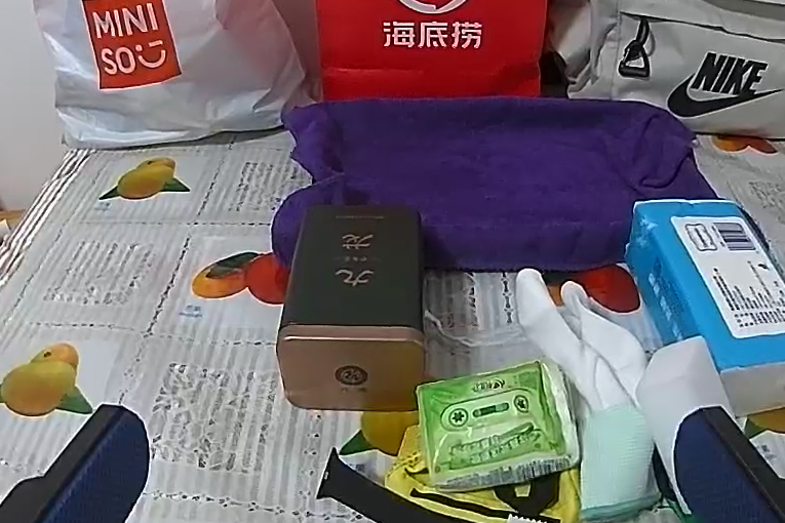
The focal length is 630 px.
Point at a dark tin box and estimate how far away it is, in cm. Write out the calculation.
Pixel: (353, 310)
Endpoints: (282, 310), (422, 310)
Size in pixels = 422 - 282 = 140 px
Real size ≈ 7.7 cm
Depth = focal length · real size / size in pixels = 630 · 7.7 / 140 = 34.6 cm
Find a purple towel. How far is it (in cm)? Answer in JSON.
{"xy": [486, 176], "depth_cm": 55.2}
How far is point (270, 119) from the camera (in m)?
0.60
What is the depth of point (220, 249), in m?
0.47
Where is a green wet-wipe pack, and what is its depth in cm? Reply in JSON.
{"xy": [497, 428], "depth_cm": 28.6}
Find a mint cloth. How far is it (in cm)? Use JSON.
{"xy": [615, 469], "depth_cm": 28.0}
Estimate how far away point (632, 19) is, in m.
0.60
